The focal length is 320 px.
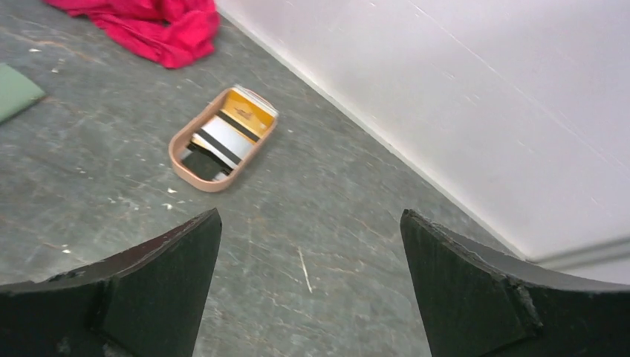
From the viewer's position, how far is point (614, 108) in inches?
17.16

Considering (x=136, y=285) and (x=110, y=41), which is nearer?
(x=136, y=285)

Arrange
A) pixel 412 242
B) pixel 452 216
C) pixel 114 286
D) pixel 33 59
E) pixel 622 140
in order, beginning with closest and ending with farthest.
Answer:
pixel 114 286 → pixel 412 242 → pixel 622 140 → pixel 33 59 → pixel 452 216

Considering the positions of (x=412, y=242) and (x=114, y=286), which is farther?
(x=412, y=242)

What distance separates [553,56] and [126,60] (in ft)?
2.161

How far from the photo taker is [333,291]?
1.606 feet

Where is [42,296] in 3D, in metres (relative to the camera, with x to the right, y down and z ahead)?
(-0.044, 0.019, 0.052)

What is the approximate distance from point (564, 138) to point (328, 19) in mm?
436

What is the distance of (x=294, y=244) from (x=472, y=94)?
37.9 cm

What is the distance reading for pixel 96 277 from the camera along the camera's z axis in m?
0.072

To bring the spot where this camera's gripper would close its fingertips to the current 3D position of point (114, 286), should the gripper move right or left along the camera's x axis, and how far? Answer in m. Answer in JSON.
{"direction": "left", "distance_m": 0.042}

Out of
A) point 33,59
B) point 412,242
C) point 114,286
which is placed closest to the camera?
point 114,286

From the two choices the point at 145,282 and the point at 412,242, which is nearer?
the point at 145,282

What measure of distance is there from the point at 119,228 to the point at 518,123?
617mm

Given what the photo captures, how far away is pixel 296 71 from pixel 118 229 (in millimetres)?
441

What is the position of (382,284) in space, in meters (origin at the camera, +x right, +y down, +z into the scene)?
(0.112, 0.171, 0.522)

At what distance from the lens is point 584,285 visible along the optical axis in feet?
0.205

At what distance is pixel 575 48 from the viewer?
1.373 feet

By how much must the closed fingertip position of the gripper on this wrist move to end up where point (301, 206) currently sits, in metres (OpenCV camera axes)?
(-0.019, 0.028, 0.386)

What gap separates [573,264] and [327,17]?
0.649 m

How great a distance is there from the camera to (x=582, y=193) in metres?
0.529

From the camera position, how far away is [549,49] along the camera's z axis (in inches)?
17.05

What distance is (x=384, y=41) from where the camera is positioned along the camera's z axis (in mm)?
550

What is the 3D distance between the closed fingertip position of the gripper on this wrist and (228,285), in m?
0.341

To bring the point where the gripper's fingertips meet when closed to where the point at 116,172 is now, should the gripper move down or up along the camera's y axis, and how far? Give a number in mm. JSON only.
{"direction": "up", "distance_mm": 26}

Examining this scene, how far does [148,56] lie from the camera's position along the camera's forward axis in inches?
21.76

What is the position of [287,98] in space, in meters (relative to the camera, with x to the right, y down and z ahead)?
(-0.050, -0.159, 0.631)
